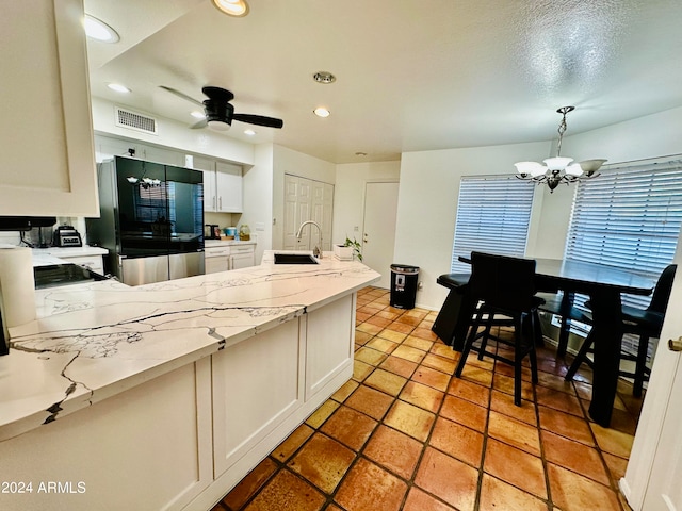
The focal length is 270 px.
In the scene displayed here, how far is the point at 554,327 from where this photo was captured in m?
3.00

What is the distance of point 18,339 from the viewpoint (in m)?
0.86

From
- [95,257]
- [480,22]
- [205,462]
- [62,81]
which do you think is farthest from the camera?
[95,257]

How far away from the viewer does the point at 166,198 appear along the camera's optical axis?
2992mm

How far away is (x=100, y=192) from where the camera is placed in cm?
286

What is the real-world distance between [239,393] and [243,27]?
1949mm

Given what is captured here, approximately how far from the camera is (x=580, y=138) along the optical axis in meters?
2.83

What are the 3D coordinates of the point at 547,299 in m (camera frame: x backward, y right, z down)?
(-2.80, 2.16, 0.46)

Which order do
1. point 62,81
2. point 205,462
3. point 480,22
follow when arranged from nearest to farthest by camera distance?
1. point 62,81
2. point 205,462
3. point 480,22

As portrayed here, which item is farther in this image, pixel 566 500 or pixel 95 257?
pixel 95 257

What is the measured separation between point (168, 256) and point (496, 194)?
4.11m

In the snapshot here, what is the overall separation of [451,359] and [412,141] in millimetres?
2603

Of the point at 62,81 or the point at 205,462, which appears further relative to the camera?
the point at 205,462

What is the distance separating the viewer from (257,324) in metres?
1.04

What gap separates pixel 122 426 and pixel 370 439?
1279mm

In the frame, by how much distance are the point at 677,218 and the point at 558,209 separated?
94 centimetres

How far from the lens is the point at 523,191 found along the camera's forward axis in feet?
10.9

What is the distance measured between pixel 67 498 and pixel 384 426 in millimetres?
1469

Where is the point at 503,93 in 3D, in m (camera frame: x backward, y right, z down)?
(-2.09, 1.27, -1.27)

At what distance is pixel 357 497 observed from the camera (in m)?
1.26

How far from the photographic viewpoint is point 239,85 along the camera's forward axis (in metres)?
2.18

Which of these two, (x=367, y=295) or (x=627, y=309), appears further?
(x=367, y=295)

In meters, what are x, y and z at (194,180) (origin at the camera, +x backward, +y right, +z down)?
(-3.25, -1.78, -0.91)
